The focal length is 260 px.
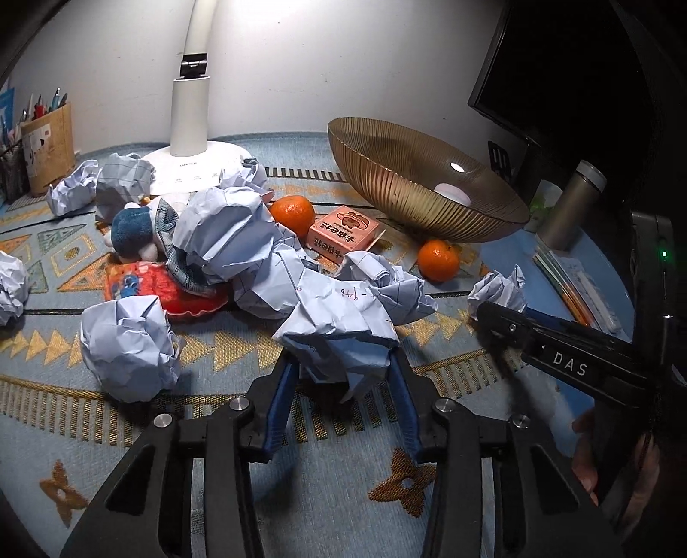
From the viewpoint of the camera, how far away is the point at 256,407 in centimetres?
7.7

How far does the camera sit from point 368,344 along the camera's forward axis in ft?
0.36

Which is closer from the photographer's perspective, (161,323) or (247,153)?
(161,323)

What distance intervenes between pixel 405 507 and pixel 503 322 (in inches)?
5.17

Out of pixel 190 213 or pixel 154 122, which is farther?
pixel 154 122

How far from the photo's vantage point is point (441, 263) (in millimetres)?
209

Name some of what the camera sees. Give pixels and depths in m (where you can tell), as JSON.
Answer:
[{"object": "separate paper ball", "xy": [129, 347], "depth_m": 0.078}, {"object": "pen cup", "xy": [47, 146]}, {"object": "pink box", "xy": [341, 234], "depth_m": 0.207}, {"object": "plush toy", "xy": [133, 231], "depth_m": 0.133}, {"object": "small paper ball", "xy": [498, 292], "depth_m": 0.181}, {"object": "crumpled paper", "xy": [343, 317], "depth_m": 0.106}]

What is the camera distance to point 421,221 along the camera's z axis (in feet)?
0.73

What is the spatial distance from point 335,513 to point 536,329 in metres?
0.14

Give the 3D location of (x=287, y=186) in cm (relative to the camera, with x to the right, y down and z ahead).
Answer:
(-5.9, -11.2, 27.8)

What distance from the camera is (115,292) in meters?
0.12

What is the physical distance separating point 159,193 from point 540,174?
22.44 inches

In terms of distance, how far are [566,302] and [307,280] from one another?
383mm

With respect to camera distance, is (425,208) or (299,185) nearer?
(425,208)

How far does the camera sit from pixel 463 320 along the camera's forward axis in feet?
0.67

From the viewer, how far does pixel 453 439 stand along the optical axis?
6.0 centimetres

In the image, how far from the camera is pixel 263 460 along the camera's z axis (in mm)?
63

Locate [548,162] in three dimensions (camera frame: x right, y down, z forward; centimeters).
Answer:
(38.0, -22.6, 33.1)
